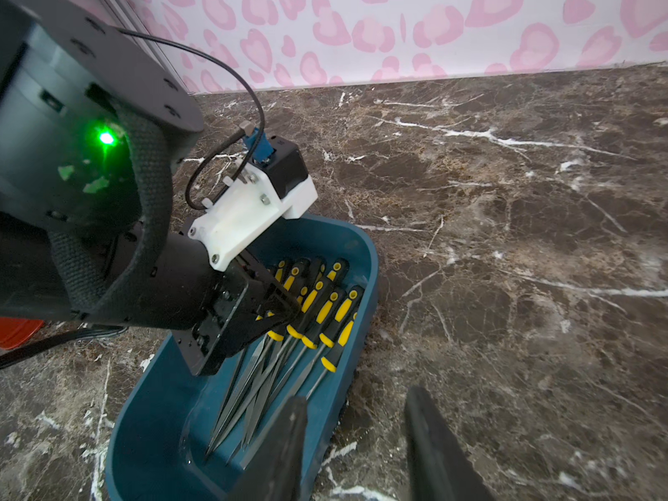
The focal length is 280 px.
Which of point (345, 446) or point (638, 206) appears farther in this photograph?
point (638, 206)

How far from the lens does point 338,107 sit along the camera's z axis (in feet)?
1.604

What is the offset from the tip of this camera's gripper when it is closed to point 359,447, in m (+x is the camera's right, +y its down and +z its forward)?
(0.016, 0.098, 0.130)

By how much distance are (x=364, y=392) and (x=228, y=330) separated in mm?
135

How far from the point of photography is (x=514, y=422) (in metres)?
0.201

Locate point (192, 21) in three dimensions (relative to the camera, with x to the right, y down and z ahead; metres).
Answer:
(-0.290, -0.441, 0.595)

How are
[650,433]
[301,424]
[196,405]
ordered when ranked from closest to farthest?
[301,424] → [650,433] → [196,405]

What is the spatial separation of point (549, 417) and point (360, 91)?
49.4cm

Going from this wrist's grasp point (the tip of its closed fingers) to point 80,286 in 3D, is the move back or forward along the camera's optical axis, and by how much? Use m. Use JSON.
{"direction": "forward", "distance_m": 0.033}

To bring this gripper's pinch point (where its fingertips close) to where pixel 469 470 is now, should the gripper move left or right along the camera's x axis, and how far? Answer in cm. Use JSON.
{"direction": "right", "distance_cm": 2.6}

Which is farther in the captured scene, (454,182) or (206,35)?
(206,35)

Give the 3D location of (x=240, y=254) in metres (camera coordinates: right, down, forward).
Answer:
(-0.064, 0.003, 0.197)

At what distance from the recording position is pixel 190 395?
0.279 m

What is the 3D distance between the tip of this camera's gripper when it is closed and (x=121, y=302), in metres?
0.119

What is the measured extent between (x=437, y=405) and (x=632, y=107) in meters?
0.386

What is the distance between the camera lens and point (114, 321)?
0.482ft

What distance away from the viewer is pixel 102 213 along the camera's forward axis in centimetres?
11.9

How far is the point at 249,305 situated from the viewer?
17.8cm

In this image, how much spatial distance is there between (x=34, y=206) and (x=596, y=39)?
0.589 meters

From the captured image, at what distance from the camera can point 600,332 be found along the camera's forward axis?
0.212 metres

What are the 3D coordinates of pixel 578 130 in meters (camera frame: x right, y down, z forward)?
(0.287, -0.131, 0.314)

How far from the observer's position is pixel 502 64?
0.425m

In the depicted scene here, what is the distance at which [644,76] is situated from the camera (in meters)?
0.325

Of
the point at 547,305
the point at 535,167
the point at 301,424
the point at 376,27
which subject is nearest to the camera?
the point at 301,424

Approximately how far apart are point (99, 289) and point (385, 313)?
21.7 centimetres

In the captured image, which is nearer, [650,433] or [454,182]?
[650,433]

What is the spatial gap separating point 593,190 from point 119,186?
1.259ft
